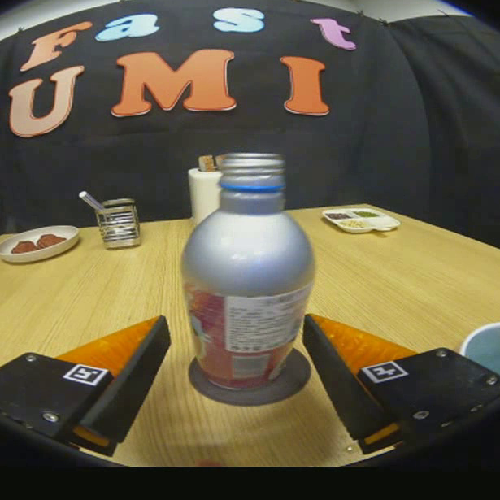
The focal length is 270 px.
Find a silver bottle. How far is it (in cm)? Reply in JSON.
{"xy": [247, 276], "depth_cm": 10.7}
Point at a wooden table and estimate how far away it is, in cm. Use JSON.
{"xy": [26, 308], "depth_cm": 24.9}
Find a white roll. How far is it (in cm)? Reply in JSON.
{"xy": [204, 193], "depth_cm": 47.2}
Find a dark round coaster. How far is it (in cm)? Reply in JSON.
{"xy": [250, 397], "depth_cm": 14.5}
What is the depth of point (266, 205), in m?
0.12
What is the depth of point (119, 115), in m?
0.61
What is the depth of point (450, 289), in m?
0.24
